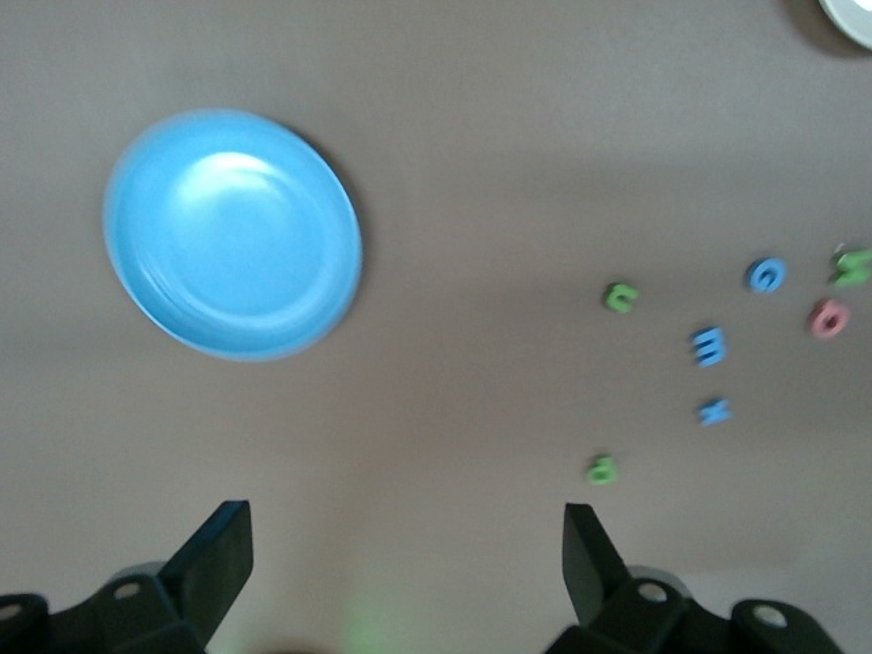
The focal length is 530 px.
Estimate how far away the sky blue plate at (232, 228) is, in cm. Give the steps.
Actual span ≈ 20.2 cm
Edge pixels: (159, 125), (305, 345)
Span in the image = √((305 - 159)² + (345 - 125)²) = 264 px
Distance from the camera = focal length · actual span / span in the image = 530 · 20.2 / 264 = 40.6 cm
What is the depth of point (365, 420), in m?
0.521
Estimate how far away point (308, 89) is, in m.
0.412
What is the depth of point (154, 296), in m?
0.446
